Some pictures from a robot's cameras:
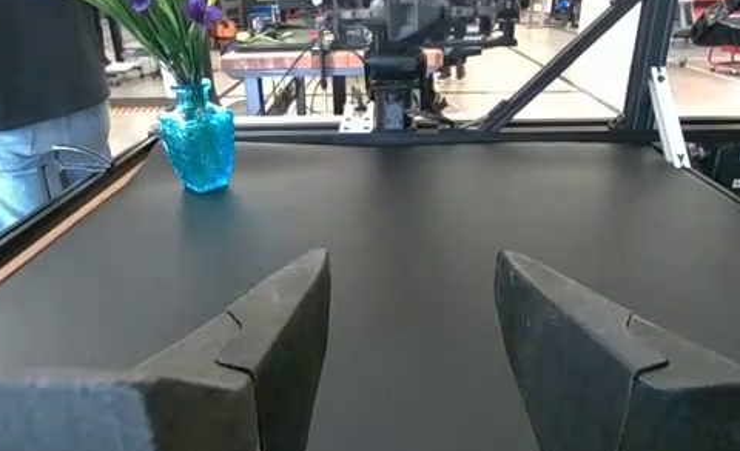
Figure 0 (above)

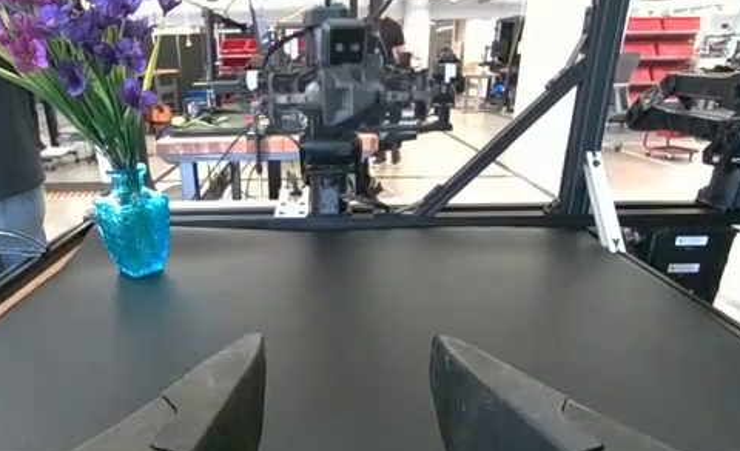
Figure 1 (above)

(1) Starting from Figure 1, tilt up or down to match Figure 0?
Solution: Down.
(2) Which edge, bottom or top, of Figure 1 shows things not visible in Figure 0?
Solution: Top.
